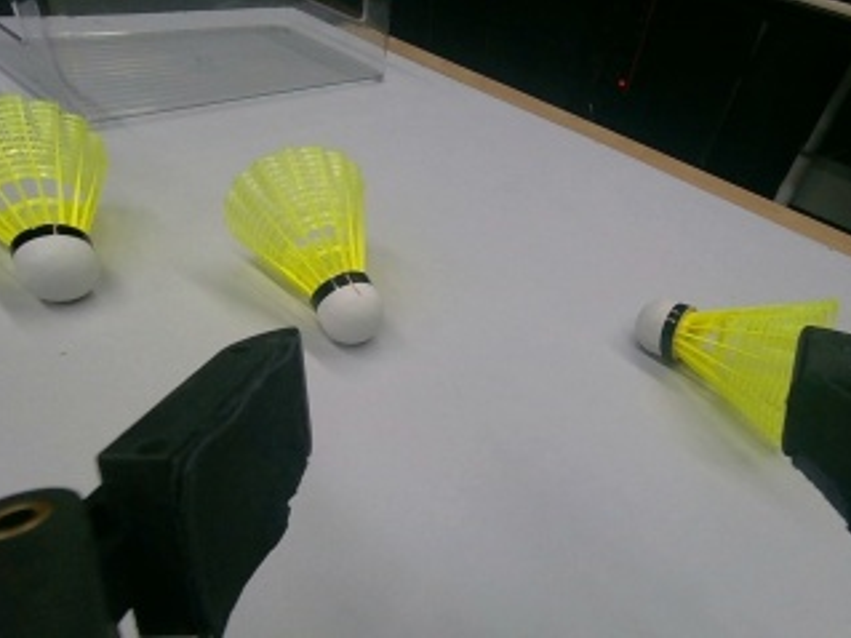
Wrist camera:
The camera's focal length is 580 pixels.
Q: Across the image, toward the yellow shuttlecock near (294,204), which way does the box near (121,57) need to go? Left or right?
A: right
Q: Looking at this image, is the yellow shuttlecock narrow enough for a gripper whose fingers open to 60 millimetres?
A: yes
Q: Quick one: in the image, is the yellow shuttlecock down or up from the box near (121,57)?
A: down
